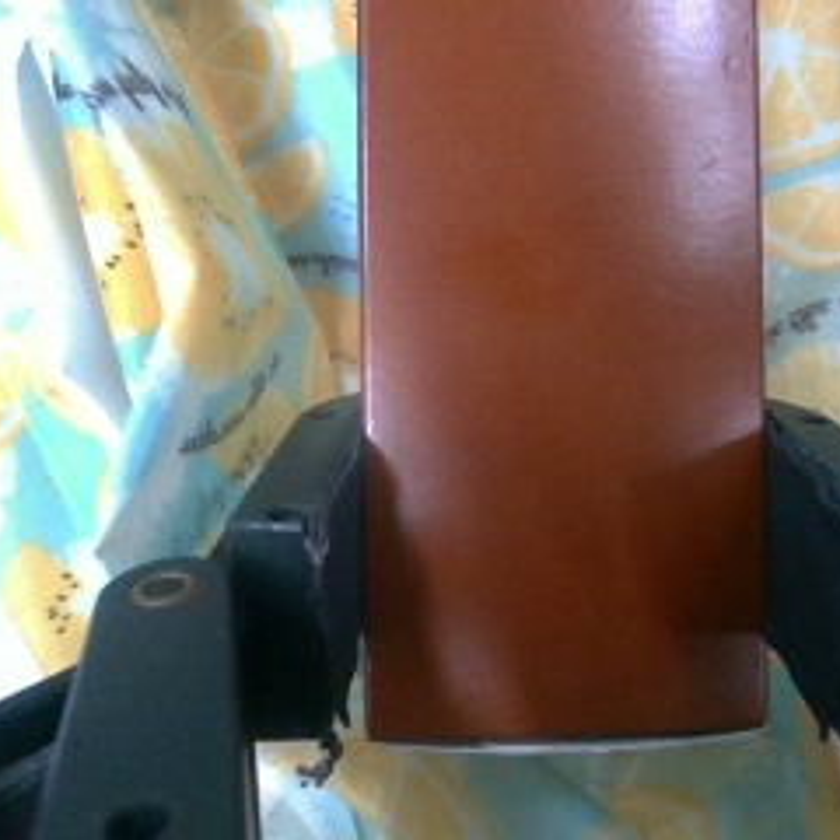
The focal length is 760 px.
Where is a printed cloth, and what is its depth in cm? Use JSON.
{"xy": [96, 264], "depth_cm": 16.4}
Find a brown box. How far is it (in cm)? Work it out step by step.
Location: (565, 351)
Opposite edges: (365, 371), (761, 371)
Size in the image = 761 - 365 = 396 px
Physical size ≈ 4.4 cm
Distance from the camera = focal length × physical size / size in the image = 760 × 4.4 / 396 = 8.4 cm
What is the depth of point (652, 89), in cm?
8.6
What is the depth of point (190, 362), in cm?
11.5
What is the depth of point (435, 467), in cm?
8.3
